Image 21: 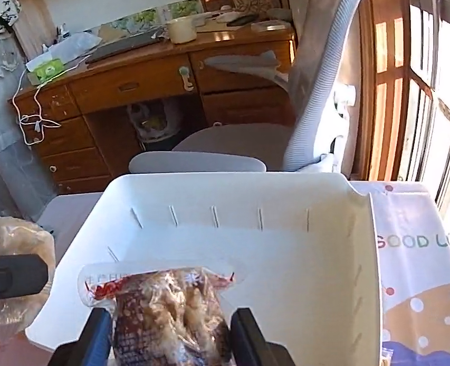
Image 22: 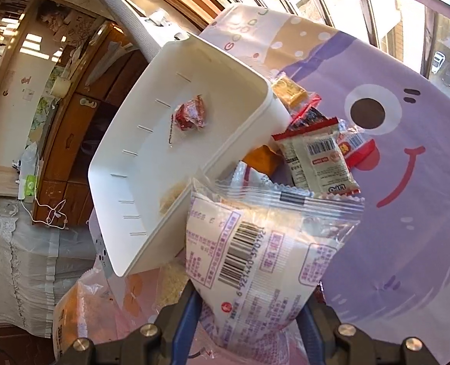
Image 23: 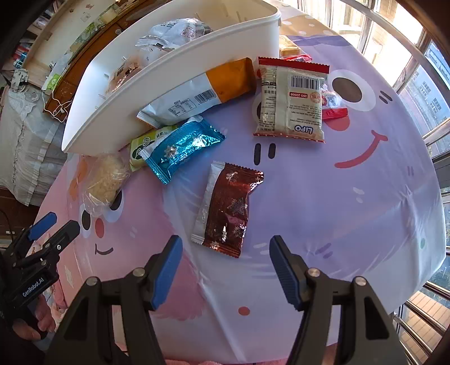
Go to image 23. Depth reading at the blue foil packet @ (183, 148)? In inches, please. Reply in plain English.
Depth: 6.2 inches.

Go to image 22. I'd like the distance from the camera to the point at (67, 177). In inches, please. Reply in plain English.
The point at (67, 177) sits about 42.4 inches away.

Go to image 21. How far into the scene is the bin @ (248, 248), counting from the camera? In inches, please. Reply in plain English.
Its depth is about 15.4 inches.

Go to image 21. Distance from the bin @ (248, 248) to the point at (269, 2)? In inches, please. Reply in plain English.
Approximately 45.8 inches.

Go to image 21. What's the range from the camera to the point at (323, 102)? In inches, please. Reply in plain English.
19.3 inches or so.

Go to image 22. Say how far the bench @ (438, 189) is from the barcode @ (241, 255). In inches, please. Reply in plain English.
Estimated: 8.2 inches.

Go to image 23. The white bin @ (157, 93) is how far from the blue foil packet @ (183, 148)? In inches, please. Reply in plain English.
Around 2.7 inches.

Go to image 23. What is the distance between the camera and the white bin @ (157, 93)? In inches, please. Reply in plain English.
The white bin @ (157, 93) sits about 5.7 inches away.

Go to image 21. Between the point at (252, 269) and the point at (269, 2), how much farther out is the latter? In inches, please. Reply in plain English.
32.4 inches, approximately.

